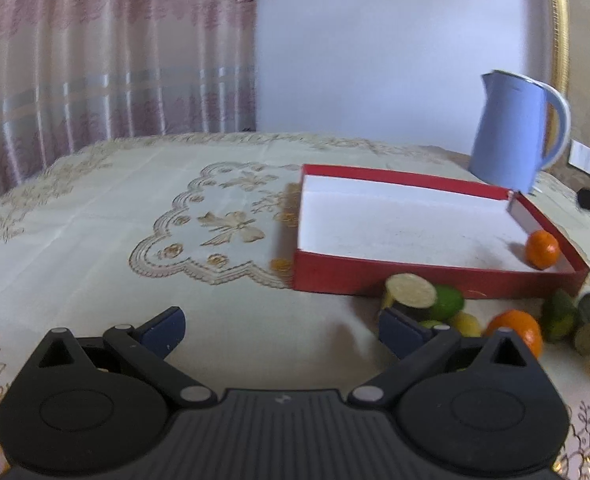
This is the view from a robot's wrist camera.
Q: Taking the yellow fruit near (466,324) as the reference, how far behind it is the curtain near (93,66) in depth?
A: 17.0 inches
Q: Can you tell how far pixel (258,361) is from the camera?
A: 6.1 inches
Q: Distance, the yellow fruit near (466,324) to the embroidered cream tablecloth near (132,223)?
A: 12.1 inches
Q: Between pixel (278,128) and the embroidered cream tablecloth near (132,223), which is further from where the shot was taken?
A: pixel (278,128)
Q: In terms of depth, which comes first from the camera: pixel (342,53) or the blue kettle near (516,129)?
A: the blue kettle near (516,129)
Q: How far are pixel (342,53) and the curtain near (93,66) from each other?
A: 35.4 inches
